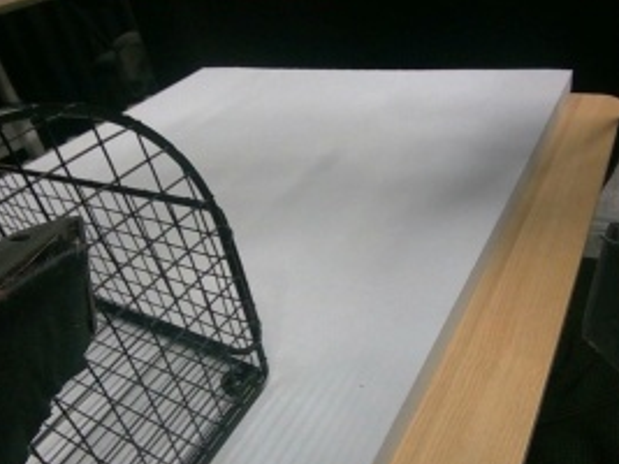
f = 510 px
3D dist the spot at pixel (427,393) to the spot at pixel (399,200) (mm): 155
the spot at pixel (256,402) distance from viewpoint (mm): 241
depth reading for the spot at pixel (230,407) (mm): 239
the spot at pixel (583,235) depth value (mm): 333
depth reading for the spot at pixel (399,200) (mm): 369
